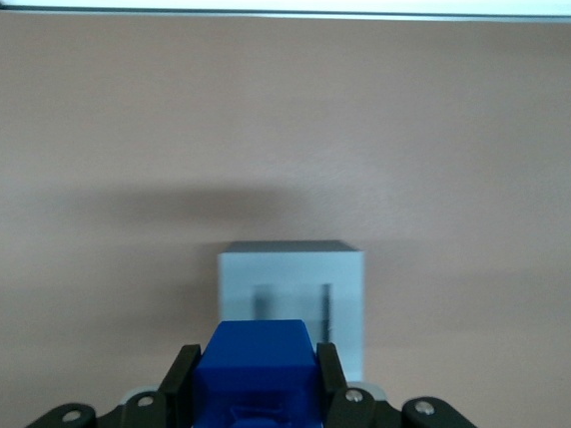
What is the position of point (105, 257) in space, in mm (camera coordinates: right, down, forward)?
(-150, 37, 318)

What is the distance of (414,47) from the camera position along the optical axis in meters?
0.324

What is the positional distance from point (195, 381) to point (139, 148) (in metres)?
0.237

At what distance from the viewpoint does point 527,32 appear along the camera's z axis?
1.072 feet

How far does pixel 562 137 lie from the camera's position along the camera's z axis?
0.329m

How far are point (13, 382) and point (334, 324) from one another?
27.7 cm

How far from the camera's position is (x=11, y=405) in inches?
12.44

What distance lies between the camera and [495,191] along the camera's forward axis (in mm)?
328

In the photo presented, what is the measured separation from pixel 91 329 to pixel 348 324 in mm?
217

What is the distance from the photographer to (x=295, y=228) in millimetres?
323

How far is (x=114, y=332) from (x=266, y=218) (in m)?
0.159

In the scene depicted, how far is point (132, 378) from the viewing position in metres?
0.320

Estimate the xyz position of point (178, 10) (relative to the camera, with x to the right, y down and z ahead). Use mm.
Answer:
(-88, -168, 317)

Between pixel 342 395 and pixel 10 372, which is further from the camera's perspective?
pixel 10 372

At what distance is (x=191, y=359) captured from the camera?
0.134 meters

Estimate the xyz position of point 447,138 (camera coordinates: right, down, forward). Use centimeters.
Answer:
(13.8, -6.4, 32.6)

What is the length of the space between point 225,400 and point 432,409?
6.5 cm

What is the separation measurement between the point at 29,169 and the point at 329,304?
0.266 m

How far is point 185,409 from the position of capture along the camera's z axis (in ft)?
0.402

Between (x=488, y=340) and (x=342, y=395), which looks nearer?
(x=342, y=395)
